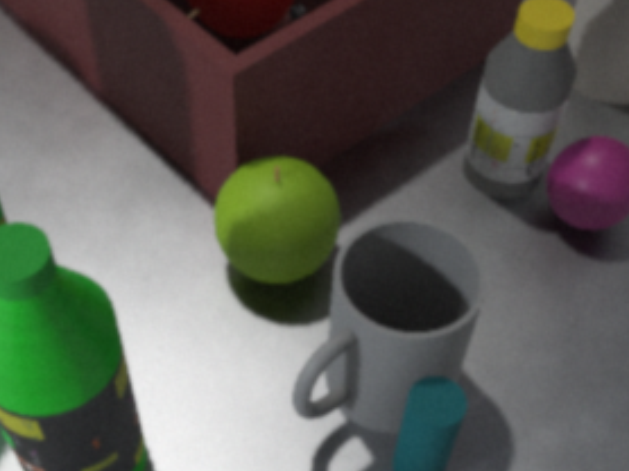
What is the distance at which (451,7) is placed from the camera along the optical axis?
645mm

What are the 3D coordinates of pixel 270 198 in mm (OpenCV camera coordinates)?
(-25, -20, 542)

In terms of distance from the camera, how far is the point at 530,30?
0.553 metres

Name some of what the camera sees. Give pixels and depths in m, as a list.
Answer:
- bottle (55,372): 0.391 m

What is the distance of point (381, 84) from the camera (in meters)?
0.643

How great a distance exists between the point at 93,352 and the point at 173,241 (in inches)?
8.33

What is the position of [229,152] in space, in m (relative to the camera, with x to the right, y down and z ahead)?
(-0.052, -0.049, 0.580)

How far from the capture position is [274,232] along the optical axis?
1.769 feet

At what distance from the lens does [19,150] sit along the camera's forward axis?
0.652 metres

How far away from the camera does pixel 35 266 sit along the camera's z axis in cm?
36.7

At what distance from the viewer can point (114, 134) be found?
665mm

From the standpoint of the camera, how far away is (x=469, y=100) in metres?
0.696
